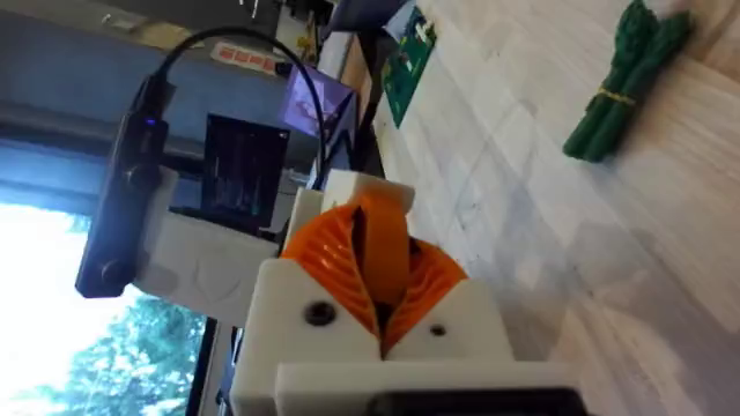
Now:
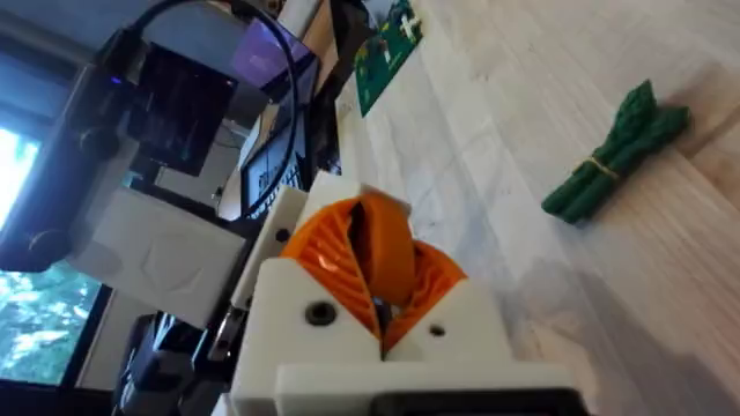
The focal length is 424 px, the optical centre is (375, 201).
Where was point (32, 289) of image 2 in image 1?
[150, 362]
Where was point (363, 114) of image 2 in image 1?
[397, 126]
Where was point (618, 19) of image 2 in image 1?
out of view
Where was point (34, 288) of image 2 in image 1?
[151, 361]
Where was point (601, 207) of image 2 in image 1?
[626, 137]
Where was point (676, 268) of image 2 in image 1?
[712, 173]
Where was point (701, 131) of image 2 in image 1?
[708, 29]
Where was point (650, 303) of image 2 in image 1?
[692, 217]
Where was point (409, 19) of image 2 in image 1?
[422, 25]
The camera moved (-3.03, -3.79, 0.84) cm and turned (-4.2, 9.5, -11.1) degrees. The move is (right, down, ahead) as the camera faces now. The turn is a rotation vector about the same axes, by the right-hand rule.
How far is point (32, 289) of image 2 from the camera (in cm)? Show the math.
Match in image 1: (150, 362)
Lens distortion: small
Corrected for the turn = (150, 362) rotated by (4.2, -9.5, 11.1) degrees = (29, 287)
Disparity in x = 29 − 32 = -3 px, too small to triangulate
Depth ≈ 315.9 cm
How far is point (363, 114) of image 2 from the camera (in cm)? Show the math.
Match in image 1: (397, 126)
Lens distortion: small
Corrected for the turn = (397, 126) rotated by (4.2, -9.5, 11.1) degrees = (344, 92)
Disparity in y = 92 − 114 = -22 px
Pixels from centre = 92 − 201 = -109 px
Depth = (focal length × move down − pixels from centre × move ahead) / disparity = (424 × (-3.79) − (-109) × 0.84) / (-22) = (-1606.96 − (-91.56)) / (-22) = -1515.4 / (-22) = 68.9 cm
